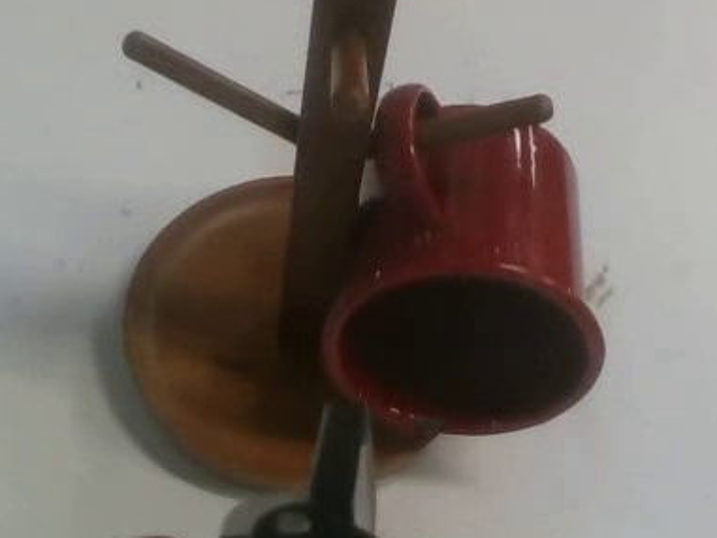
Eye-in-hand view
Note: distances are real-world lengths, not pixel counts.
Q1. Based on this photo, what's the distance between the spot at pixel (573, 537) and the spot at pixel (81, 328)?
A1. 0.221 metres

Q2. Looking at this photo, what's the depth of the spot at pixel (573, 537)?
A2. 0.462 metres

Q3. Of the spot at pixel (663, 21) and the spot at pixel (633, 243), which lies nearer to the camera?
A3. The spot at pixel (633, 243)

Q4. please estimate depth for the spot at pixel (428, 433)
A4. 0.459 metres

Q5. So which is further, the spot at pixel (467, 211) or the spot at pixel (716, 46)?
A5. The spot at pixel (716, 46)

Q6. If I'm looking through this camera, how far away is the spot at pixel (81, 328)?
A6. 0.490 metres

